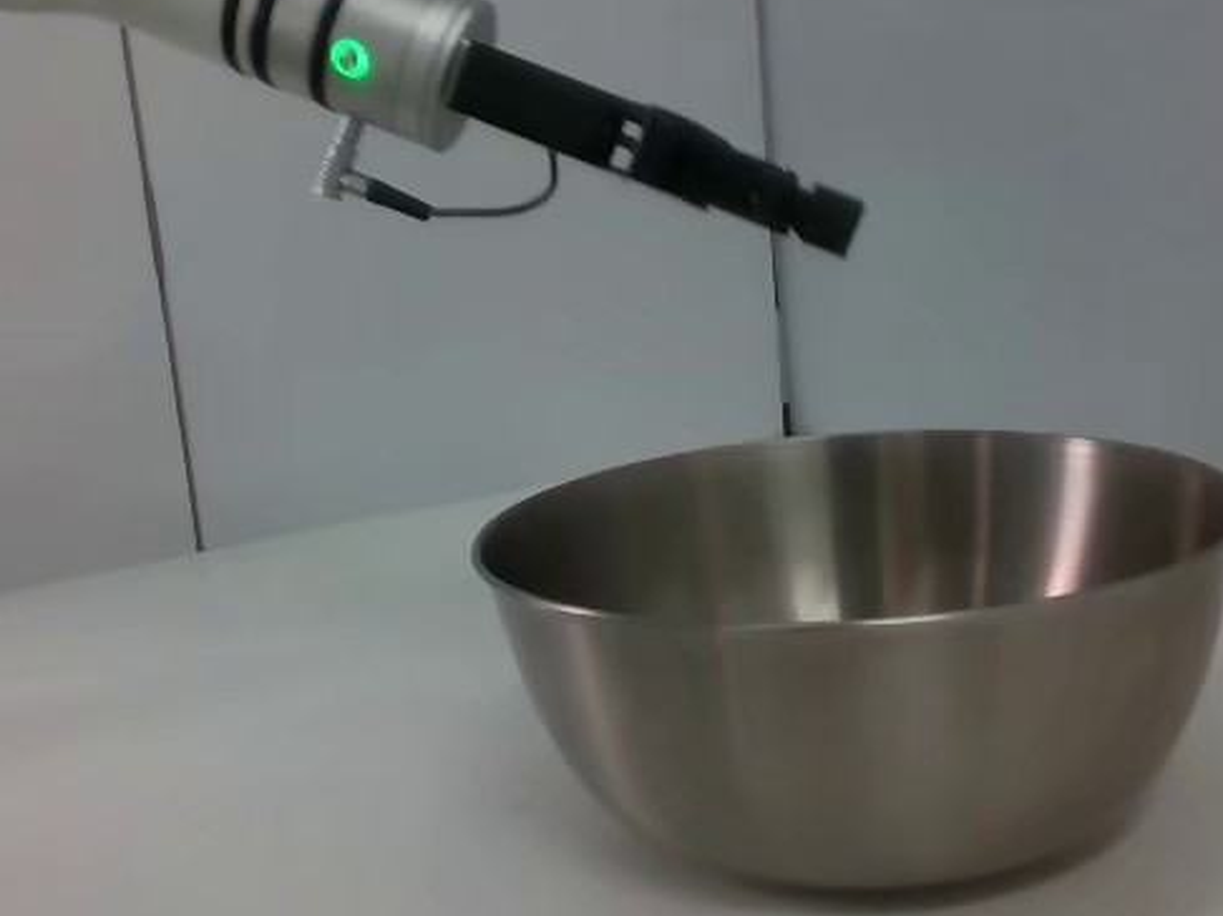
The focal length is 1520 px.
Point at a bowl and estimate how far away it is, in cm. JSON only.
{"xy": [894, 660], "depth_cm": 36.0}
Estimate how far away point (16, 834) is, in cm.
50.3
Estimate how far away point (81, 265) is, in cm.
81.6
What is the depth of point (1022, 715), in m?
0.368
